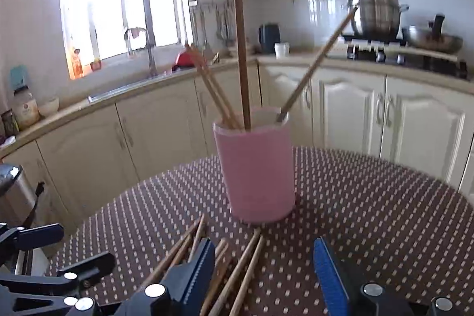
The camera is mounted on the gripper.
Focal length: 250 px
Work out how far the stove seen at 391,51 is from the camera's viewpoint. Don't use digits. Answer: one hundred one centimetres
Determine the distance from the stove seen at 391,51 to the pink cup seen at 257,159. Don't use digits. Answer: one hundred seventeen centimetres
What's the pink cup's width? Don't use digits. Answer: nine centimetres
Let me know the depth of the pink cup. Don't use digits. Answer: twenty-seven centimetres
